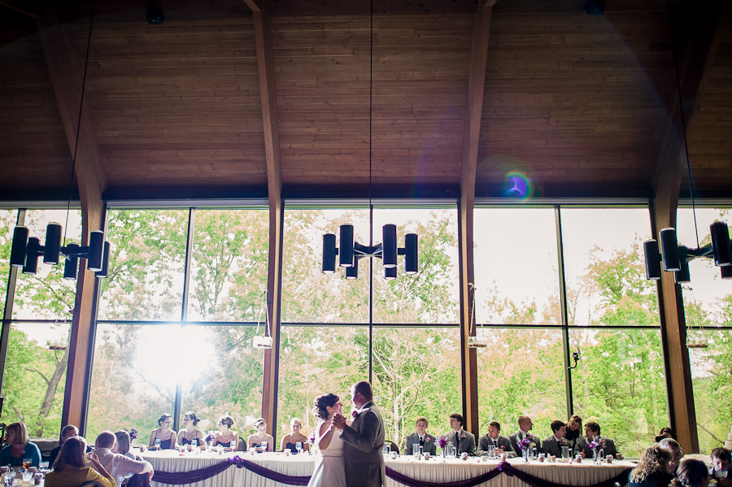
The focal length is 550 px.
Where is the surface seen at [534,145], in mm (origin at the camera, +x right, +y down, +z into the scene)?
(2470, -1429, 8008)

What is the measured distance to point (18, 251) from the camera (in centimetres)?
482

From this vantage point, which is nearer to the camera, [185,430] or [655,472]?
[655,472]

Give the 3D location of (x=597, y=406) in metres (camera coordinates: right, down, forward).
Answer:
(3.33, 2.34, 7.88)

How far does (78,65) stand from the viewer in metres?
7.67

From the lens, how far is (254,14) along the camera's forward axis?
266 inches

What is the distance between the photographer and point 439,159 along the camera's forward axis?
815cm

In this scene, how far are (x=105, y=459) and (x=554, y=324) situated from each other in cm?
615

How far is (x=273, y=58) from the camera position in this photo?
24.5ft

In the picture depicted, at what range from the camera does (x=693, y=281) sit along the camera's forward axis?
809 cm

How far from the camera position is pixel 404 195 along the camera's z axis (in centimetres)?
833

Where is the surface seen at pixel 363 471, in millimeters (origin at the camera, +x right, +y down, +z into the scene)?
(-20, 1594, 3828)

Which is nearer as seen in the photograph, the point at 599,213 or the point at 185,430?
the point at 185,430

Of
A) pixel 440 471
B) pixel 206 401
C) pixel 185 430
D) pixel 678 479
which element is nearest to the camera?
pixel 678 479

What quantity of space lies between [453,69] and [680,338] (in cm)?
487

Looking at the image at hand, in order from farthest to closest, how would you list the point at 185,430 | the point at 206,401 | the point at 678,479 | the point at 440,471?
1. the point at 206,401
2. the point at 185,430
3. the point at 440,471
4. the point at 678,479

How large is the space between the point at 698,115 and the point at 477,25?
330 cm

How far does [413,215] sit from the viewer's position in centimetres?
870

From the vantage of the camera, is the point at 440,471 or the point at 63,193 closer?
the point at 440,471

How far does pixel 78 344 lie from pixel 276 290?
295cm

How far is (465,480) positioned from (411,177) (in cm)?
434

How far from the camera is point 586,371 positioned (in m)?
7.95

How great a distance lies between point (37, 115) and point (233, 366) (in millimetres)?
4705
